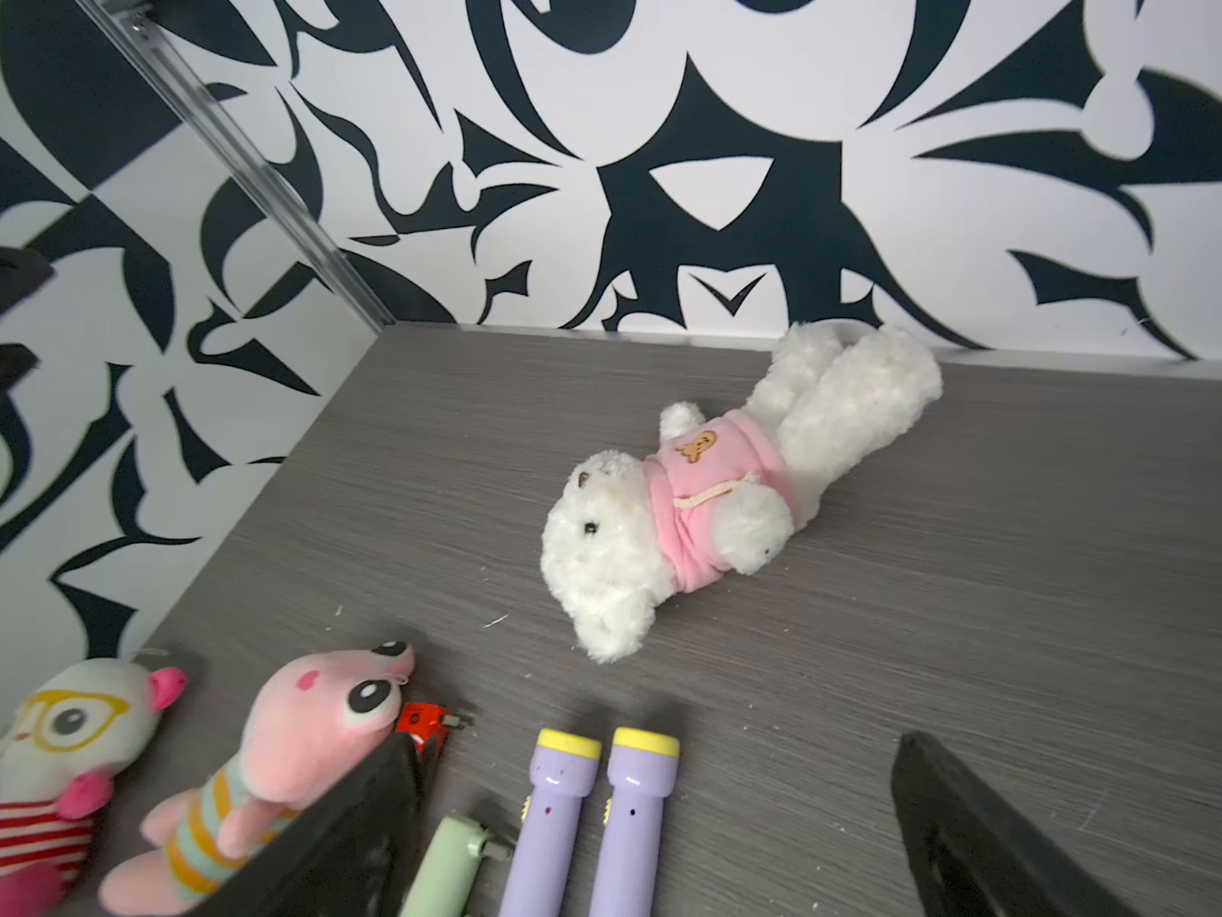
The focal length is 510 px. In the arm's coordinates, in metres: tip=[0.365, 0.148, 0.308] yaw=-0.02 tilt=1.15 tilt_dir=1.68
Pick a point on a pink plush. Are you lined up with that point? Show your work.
Pink plush: pixel (326, 708)
Where the gripper would land, going straight down: (805, 853)
Gap right in the image ~ -0.323 m
Gap up in the image ~ 0.080 m
Image right, in the arm's axes = (cos(yaw), sin(yaw)) = (cos(-0.02), sin(-0.02)) = (1.000, -0.020)
Image up, in the arm's axes = (-sin(yaw), cos(yaw)) = (0.020, 1.000)
Move = gap right * image right + gap up * image up = -0.323 * (1.000, -0.020) + 0.080 * (0.020, 1.000) = (-0.321, 0.086) m
Goal = tip + move = (0.365, 0.148) + (-0.321, 0.086) = (0.044, 0.234) m
Distance to move = sqrt((-0.321)**2 + 0.086**2) = 0.332 m
Lined up (within 0.02 m)? 0.332 >= 0.02, so no
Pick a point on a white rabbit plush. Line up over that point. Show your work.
White rabbit plush: pixel (667, 520)
Where the gripper would land, going straight down: (805, 853)
Gap right in the image ~ -0.059 m
Gap up in the image ~ 0.172 m
Image right, in the arm's axes = (cos(yaw), sin(yaw)) = (cos(-0.02), sin(-0.02)) = (1.000, -0.020)
Image up, in the arm's axes = (-sin(yaw), cos(yaw)) = (0.020, 1.000)
Move = gap right * image right + gap up * image up = -0.059 * (1.000, -0.020) + 0.172 * (0.020, 1.000) = (-0.056, 0.173) m
Goal = tip + move = (0.365, 0.148) + (-0.056, 0.173) = (0.309, 0.321) m
Distance to move = sqrt((-0.056)**2 + 0.173**2) = 0.182 m
Already lined up (within 0.02 m)? 0.182 >= 0.02, so no
